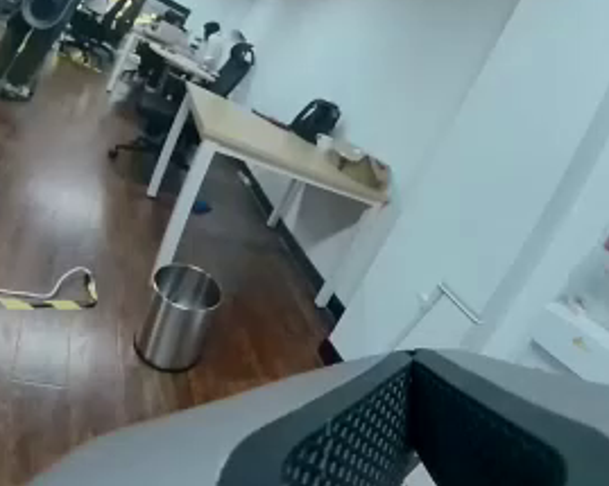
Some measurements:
- Which is closest to the camera between the point at x=279, y=270 and the point at x=272, y=93?
- The point at x=279, y=270
- What's the range from the camera to the point at x=410, y=301?
- 129 centimeters
- Give me the depth of the point at x=551, y=267.
- 104 centimeters
- Is it the case that the point at x=331, y=193 lies farther from the camera than the point at x=179, y=365? Write 1 for yes and 0 for no.
- 1
